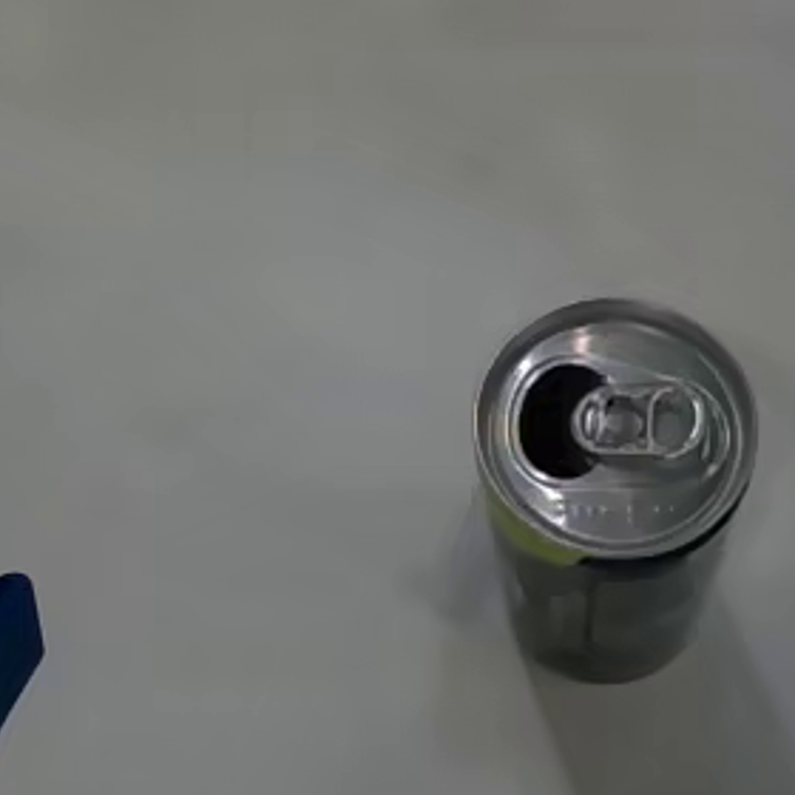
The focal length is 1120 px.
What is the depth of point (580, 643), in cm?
24.8
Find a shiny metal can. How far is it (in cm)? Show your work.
Pixel: (609, 475)
Edge pixels: (484, 491), (748, 491)
Apparent span = 748 − 484 = 264 px
True span ≈ 4.8 cm
Depth = focal length × true span / apparent span = 1120 × 4.8 / 264 = 20.4 cm
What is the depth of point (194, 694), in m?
0.289
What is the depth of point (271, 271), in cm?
35.6
